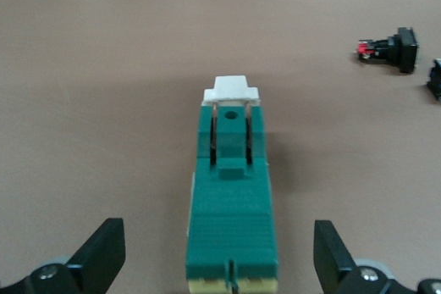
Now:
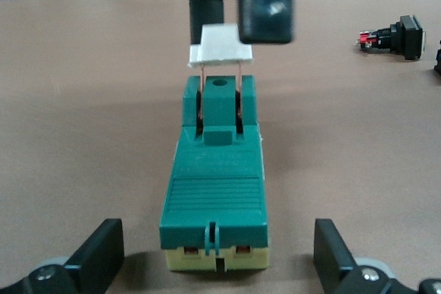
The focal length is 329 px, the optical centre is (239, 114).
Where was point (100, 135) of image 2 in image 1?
[114, 150]
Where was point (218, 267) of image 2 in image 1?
[234, 293]
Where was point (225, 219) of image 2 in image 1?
[241, 256]
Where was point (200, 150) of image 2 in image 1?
[215, 184]
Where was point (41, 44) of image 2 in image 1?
[42, 39]
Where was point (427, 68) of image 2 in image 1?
[420, 83]
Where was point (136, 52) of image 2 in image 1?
[140, 53]
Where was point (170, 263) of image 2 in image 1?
[192, 290]
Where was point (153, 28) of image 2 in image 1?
[154, 23]
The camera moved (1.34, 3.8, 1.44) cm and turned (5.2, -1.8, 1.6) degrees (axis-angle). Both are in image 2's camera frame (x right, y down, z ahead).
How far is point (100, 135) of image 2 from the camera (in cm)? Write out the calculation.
Match in image 1: (114, 150)
Lens distortion: small
Corrected for the turn = (114, 150) rotated by (-5.2, 1.8, -1.6) degrees = (125, 183)
Shift in y = 183 - 135 = 48 px
Pixels from centre = 183 - 114 = 69 px
Depth = (focal length * move down - pixels from centre * move ahead) / shift = (329 * 3.8 - 69 * 1.44) / 48 = (1250.2 - 99.36) / 48 = 1150.84 / 48 = 24.0 cm
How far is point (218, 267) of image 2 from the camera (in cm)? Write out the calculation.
Match in image 1: (234, 293)
Lens distortion: small
Corrected for the turn = (234, 293) rotated by (-5.2, 1.8, -1.6) degrees = (250, 334)
Shift in y = 334 - 267 = 67 px
Pixels from centre = 334 - 114 = 220 px
Depth = (focal length * move down - pixels from centre * move ahead) / shift = (329 * 3.8 - 220 * 1.44) / 67 = (1250.2 - 316.8) / 67 = 933.4 / 67 = 13.9 cm
